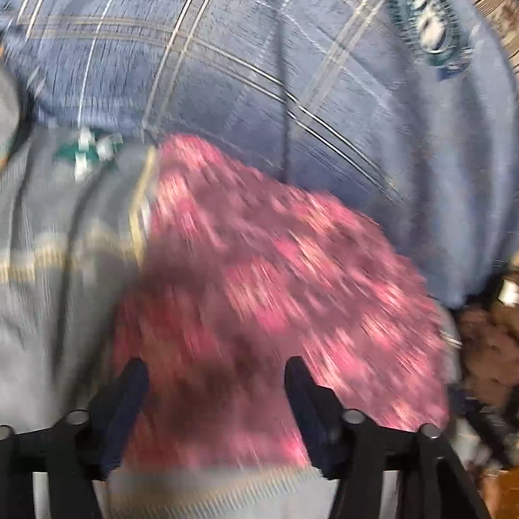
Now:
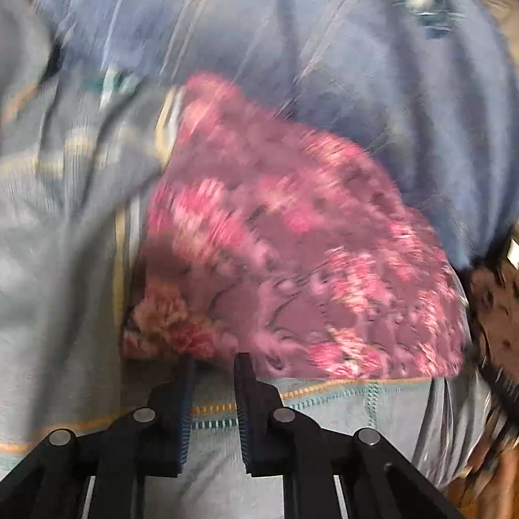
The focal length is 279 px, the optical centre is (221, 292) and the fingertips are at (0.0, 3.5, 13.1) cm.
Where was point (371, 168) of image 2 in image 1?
[363, 232]
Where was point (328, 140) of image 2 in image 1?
[315, 206]
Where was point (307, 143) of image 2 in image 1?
[292, 211]
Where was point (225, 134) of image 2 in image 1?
[202, 216]
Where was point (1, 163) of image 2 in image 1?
out of view
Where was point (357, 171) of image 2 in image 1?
[344, 236]
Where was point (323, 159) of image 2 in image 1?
[308, 229]
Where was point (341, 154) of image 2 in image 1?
[328, 219]
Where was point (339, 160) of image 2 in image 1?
[325, 228]
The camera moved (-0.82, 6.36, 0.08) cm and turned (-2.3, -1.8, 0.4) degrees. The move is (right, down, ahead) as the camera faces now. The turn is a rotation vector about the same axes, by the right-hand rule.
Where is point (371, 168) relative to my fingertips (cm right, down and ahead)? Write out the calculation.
Same point in image 1: (363, 232)
Lens distortion: too large to triangulate
Depth ~ 25.3 cm
Right of the camera ~ 16.6 cm
Down from the camera ~ -13.7 cm
From the fingertips = (right, down, depth) - fingertips = (16.6, -13.7, 25.3) - (0.0, 3.5, 13.1) = (16.6, -17.2, 12.2) cm
If I closed now, would that point be between the fingertips? no
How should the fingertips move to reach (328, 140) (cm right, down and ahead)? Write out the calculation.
Same point in image 1: (315, 206)
Lens distortion: too large to triangulate
Depth ~ 23.6 cm
Right of the camera ~ 10.9 cm
Down from the camera ~ -15.4 cm
From the fingertips = (right, down, depth) - fingertips = (10.9, -15.4, 23.6) - (0.0, 3.5, 13.1) = (10.9, -18.9, 10.5) cm
If I closed now, would that point be between the fingertips? no
